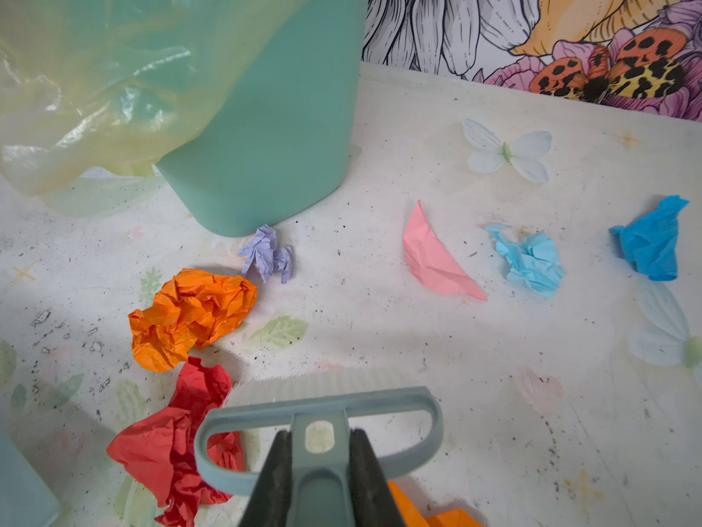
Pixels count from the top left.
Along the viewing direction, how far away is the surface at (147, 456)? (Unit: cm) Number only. 17.4
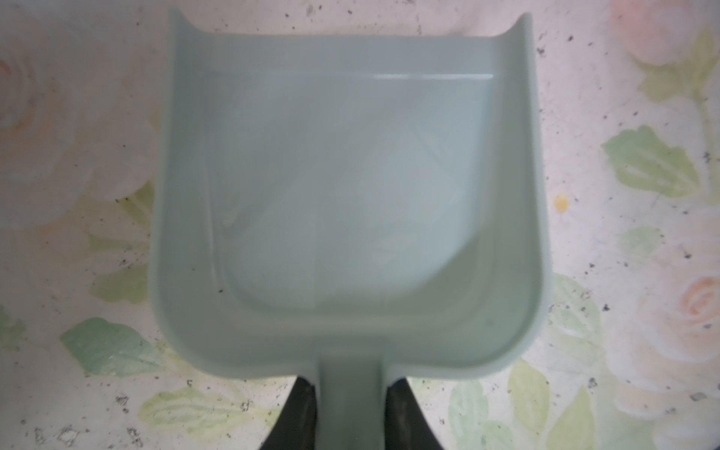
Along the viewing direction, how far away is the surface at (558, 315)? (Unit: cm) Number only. 13.4
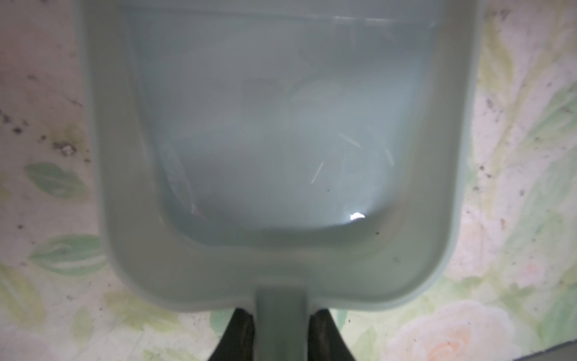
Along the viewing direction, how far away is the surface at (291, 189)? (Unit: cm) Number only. 9.1
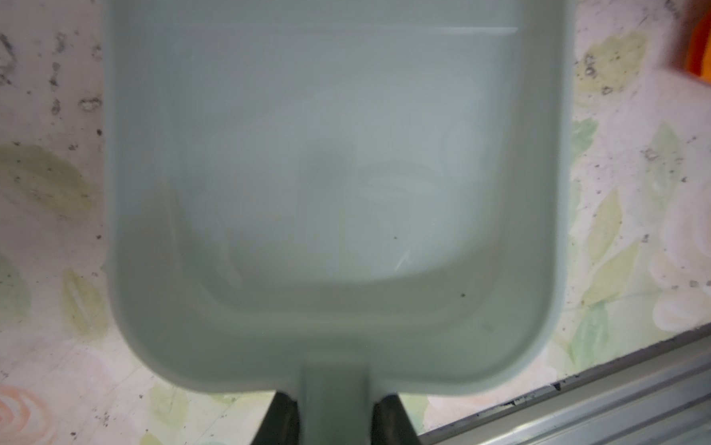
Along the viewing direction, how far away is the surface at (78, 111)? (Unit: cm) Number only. 10.6
